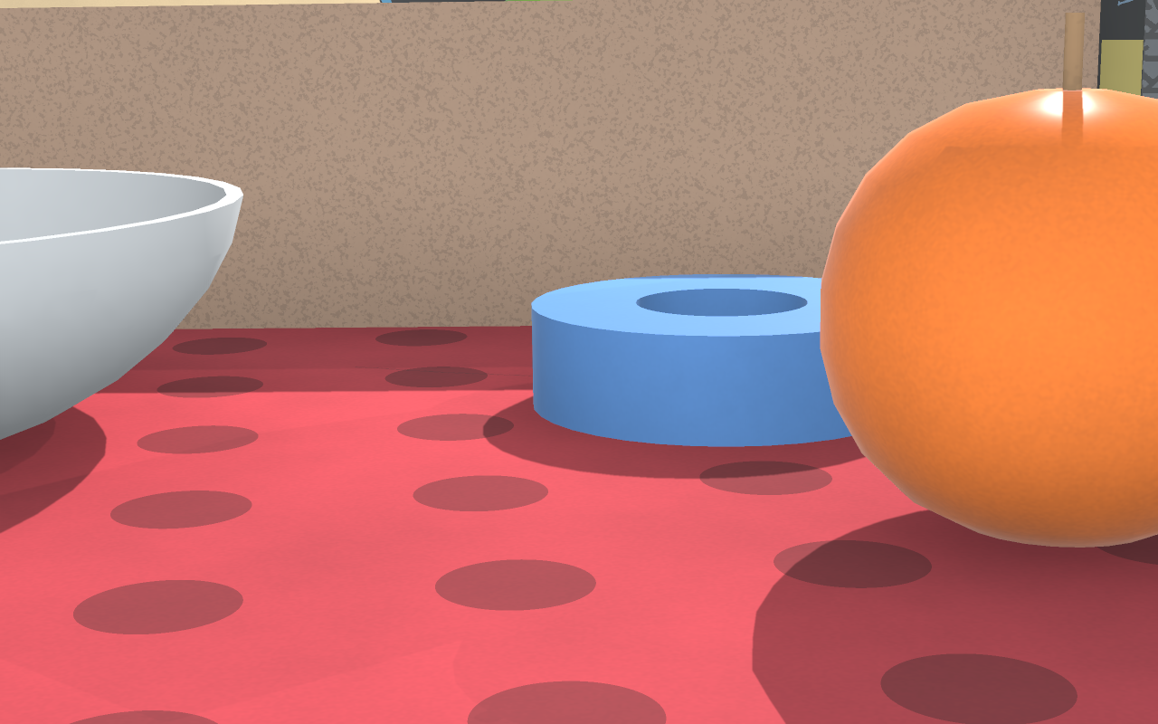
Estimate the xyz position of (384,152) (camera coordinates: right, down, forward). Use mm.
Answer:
(-45, -48, 411)

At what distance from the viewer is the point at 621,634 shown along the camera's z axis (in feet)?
0.692

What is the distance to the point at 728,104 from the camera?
407mm

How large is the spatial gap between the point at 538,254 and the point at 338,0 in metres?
0.647

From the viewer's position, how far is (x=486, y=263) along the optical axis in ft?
1.364

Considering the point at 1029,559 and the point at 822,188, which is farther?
the point at 822,188

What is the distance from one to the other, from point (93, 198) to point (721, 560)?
0.189 meters

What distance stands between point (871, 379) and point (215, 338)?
0.710 feet

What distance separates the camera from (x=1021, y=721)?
18.4cm

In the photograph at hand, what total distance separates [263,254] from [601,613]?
0.220 metres

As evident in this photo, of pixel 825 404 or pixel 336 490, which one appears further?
pixel 825 404

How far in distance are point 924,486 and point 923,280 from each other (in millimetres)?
29

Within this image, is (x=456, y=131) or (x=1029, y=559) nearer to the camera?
(x=1029, y=559)

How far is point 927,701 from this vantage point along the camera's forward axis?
0.621 feet

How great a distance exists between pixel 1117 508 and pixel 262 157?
24.6cm

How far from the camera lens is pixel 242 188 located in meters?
0.414

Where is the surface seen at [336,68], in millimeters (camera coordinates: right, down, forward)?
(-56, -67, 408)

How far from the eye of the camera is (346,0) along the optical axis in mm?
1023

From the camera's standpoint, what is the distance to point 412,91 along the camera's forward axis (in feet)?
1.340

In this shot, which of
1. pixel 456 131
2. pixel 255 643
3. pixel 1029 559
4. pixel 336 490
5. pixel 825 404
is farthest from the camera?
pixel 456 131

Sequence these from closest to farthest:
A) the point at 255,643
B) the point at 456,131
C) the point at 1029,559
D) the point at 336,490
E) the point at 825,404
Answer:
the point at 255,643
the point at 1029,559
the point at 336,490
the point at 825,404
the point at 456,131

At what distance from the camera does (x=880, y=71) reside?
0.405 meters

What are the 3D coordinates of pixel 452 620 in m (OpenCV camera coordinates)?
(-0.015, 0.032, 0.217)
